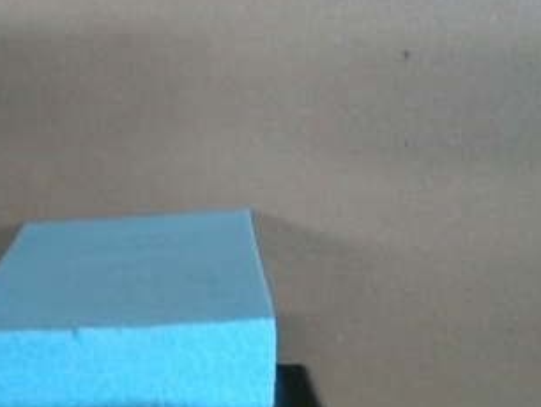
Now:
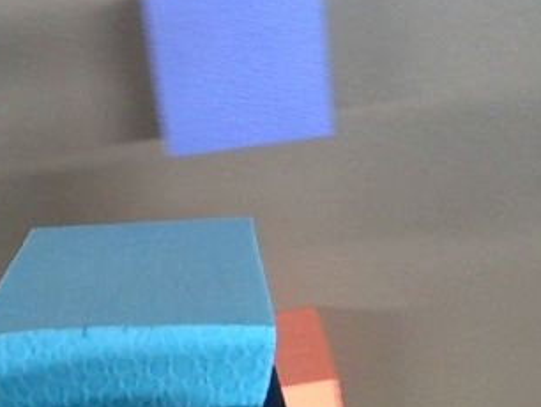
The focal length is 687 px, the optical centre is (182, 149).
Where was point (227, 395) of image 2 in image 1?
moved
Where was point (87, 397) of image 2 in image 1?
moved
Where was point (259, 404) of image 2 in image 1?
on the gripper
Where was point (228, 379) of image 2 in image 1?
moved
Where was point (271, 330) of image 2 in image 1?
moved
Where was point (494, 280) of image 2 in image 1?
out of view
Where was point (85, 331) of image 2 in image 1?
moved
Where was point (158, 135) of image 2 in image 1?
out of view
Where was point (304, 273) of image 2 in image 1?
out of view
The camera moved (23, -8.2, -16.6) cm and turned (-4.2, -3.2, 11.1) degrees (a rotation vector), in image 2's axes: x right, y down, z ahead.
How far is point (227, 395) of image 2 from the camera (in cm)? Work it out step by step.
Match in image 1: it moved, so can't triangulate
Depth by eye: about 13.2 cm
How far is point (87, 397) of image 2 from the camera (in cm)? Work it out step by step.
Match in image 1: it moved, so can't triangulate
Depth by eye: about 13.3 cm
